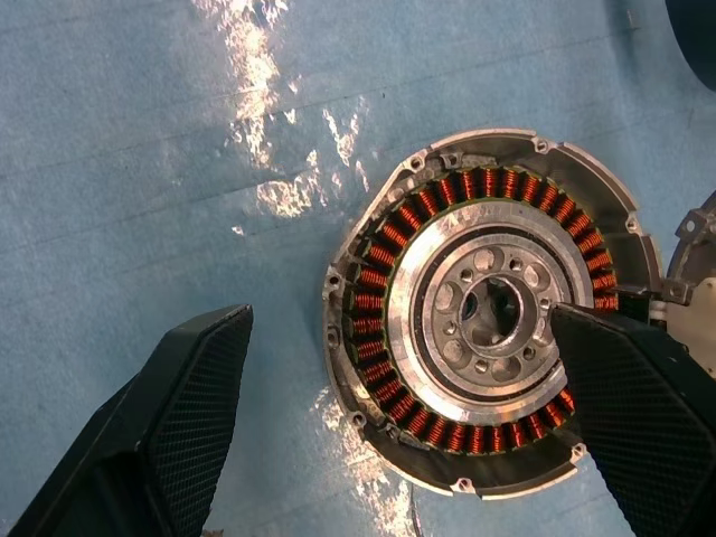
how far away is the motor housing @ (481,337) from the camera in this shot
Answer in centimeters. approximately 13.7 cm
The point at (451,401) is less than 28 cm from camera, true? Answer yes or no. yes
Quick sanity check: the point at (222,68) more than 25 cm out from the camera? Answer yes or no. no
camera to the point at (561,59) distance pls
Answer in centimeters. approximately 16.3 cm
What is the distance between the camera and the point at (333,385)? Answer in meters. approximately 0.131 m
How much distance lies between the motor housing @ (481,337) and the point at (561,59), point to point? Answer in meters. approximately 0.109 m
